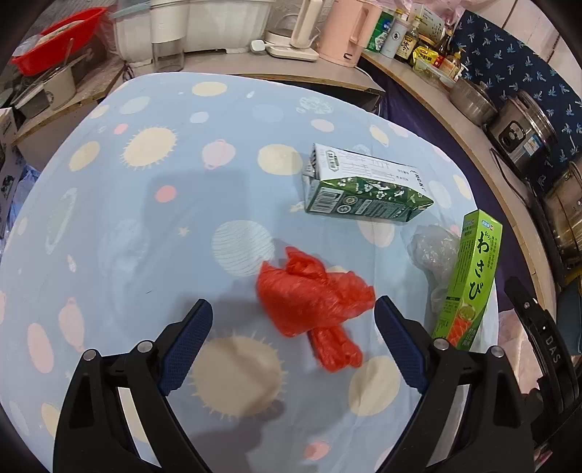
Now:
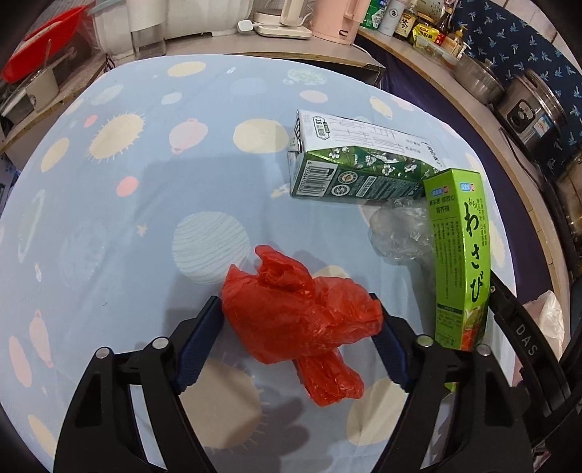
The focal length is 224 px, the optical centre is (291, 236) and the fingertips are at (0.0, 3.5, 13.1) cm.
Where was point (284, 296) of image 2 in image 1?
[308, 282]
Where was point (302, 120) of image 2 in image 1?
[317, 153]
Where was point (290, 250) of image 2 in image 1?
[308, 252]
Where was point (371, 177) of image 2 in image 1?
[368, 200]
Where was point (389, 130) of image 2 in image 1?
[384, 161]
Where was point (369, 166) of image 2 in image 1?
[367, 192]
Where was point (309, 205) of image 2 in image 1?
[319, 219]
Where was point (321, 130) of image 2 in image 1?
[332, 163]
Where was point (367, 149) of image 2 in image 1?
[366, 179]
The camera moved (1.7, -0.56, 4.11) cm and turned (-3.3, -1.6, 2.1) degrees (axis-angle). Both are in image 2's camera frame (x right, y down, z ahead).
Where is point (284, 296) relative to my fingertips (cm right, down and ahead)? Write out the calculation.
Same point in image 1: (308, 282)
Lens distortion: small
Corrected for the turn = (308, 282) rotated by (3.3, 1.6, -2.1) degrees = (316, 268)
Parallax in x = 316 − 284 = 32 px
Pixels from centre = 316 − 291 = 25 px
Depth = (focal length × move right − pixels from centre × move ahead) ÷ parallax = (224 × 1.7 − 25 × 4.11) ÷ 32 = (380.8 − 102.75) ÷ 32 = 278.05 ÷ 32 = 8.7 cm
Right of the camera = (x − centre x) × depth ÷ focal length = (284 − 291) × 8.7 ÷ 224 = -0.3 cm
Down from the camera = (y − centre y) × depth ÷ focal length = (296 − 236) × 8.7 ÷ 224 = 2.3 cm
Offset = (right, down, depth) − fingertips = (-0.3, 2.3, 8.7) − (0.0, 3.5, 13.1) = (-0.3, -1.2, -4.4) cm
Between the fingers? no
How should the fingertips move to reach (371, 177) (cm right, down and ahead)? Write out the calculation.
Same point in image 1: (368, 200)
Lens distortion: small
Corrected for the turn = (368, 200) rotated by (3.3, 1.6, -2.1) degrees = (374, 183)
Parallax in y = 183 − 177 = 6 px, too small to triangulate
Depth by eye ≈ 13.3 cm
Right of the camera ≈ 5.1 cm
Down from the camera ≈ -3.7 cm
Offset = (right, down, depth) − fingertips = (5.1, -3.7, 13.3) − (0.0, 3.5, 13.1) = (5.1, -7.2, 0.2) cm
Between the fingers? no
